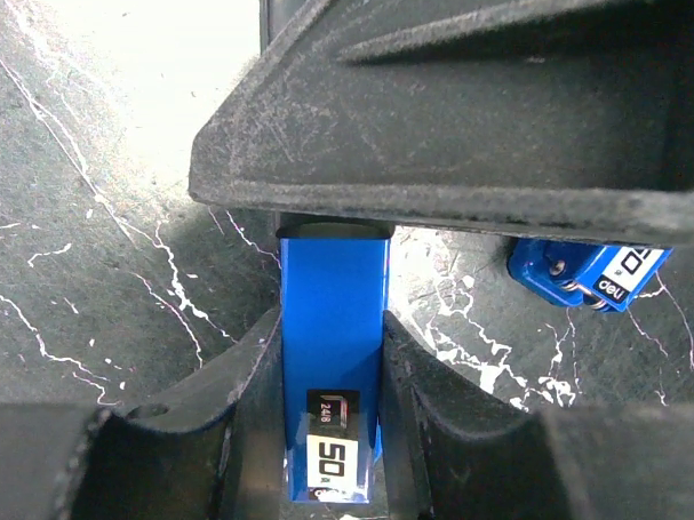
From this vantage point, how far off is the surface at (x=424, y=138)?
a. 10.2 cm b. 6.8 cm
b.

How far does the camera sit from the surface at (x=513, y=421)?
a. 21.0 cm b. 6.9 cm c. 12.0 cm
b.

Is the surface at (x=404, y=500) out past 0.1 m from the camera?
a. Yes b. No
b.

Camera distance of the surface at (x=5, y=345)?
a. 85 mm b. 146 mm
b.

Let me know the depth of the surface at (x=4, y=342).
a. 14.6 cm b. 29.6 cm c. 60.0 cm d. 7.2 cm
a.

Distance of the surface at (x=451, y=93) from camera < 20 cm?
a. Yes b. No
a.

